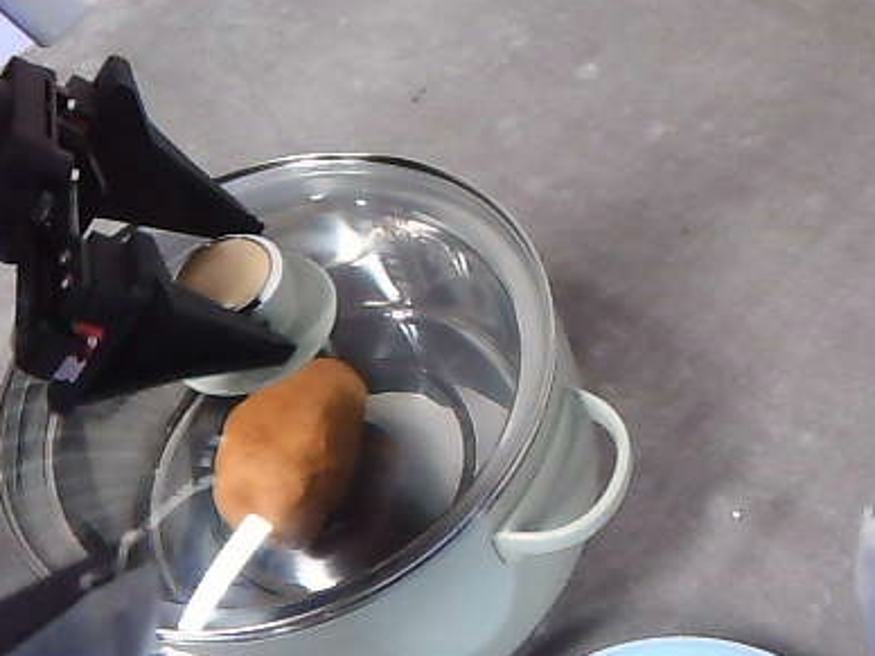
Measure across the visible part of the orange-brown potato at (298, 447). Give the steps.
True span ~ 6.1 cm
Opposite edges: (224, 423), (356, 467)
Span in the image = sqrt((356 - 224)**2 + (467 - 423)**2) = 139 px
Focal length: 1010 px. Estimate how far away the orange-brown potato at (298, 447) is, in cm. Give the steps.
Depth = focal length * true span / span in the image = 1010 * 6.1 / 139 = 44.3 cm
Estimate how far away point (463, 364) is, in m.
0.506
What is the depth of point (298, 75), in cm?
75.4
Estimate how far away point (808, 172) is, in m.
0.611
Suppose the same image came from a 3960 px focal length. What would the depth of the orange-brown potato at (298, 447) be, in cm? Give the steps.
Depth = focal length * true span / span in the image = 3960 * 6.1 / 139 = 173.8 cm
